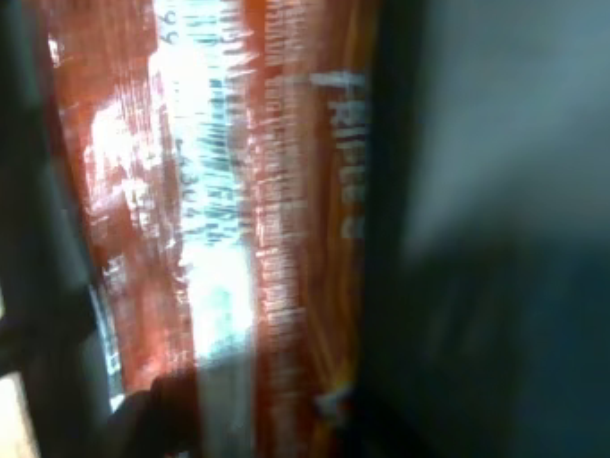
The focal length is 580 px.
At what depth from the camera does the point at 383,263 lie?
0.286ft

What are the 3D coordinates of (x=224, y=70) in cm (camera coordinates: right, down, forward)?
(-1.0, -1.9, 7.0)

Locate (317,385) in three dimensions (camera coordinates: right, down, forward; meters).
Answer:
(0.002, 0.022, 0.081)

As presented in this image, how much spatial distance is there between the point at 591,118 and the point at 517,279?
0.022m

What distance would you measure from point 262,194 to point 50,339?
0.057 m

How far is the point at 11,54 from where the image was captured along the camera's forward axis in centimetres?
9.5

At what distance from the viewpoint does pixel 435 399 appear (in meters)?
0.090

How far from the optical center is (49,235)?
10.3cm

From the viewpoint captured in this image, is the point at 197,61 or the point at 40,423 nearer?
the point at 197,61

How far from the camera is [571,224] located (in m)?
0.075

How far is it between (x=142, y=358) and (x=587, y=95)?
69 millimetres

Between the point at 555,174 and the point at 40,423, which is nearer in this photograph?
the point at 555,174

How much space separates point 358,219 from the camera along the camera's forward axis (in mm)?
79

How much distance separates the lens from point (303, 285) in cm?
7.7

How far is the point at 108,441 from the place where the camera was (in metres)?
0.074

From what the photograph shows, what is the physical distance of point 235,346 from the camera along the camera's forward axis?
8.0cm

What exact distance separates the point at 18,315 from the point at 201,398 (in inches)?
1.57

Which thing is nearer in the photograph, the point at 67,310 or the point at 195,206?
the point at 195,206

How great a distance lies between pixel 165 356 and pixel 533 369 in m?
0.052

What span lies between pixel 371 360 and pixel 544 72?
48 millimetres

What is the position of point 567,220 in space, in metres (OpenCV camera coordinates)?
(0.032, -0.001, 0.075)
